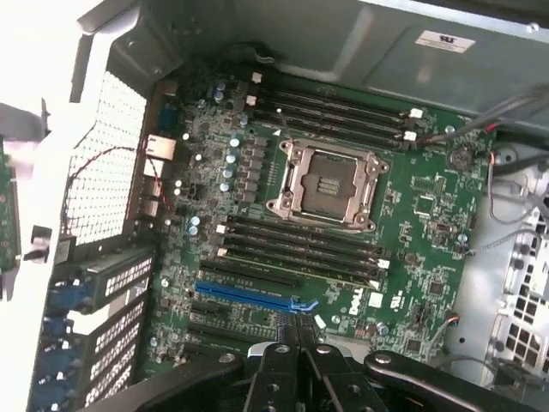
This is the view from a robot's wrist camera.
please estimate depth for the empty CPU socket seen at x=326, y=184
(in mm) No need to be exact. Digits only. 314
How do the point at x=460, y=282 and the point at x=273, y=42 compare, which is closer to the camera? point at x=273, y=42
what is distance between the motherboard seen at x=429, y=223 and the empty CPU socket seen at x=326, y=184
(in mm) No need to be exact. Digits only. 105
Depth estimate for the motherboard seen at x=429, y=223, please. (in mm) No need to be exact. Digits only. 317
